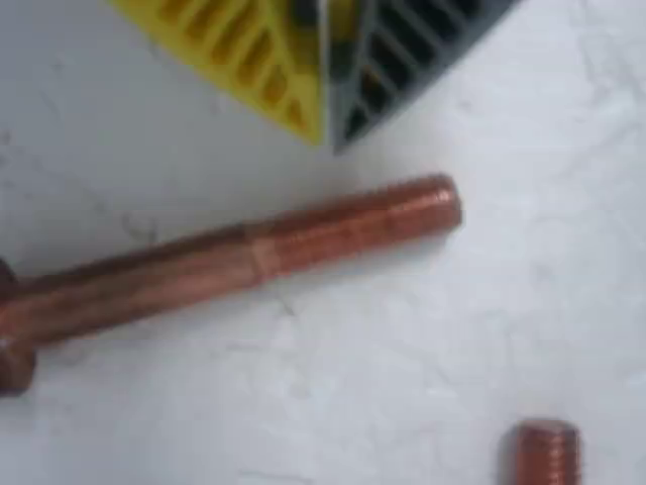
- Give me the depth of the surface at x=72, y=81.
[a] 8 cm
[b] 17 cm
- b
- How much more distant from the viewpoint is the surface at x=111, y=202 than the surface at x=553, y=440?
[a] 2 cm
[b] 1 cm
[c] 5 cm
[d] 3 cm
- d
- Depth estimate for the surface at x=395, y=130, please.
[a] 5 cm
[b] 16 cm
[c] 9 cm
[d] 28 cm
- b
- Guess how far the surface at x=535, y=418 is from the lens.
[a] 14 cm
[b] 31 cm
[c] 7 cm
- a
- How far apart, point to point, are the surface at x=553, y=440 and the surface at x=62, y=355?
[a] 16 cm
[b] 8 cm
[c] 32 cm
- a
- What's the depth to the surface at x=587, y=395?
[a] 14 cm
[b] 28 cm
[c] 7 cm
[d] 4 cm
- a
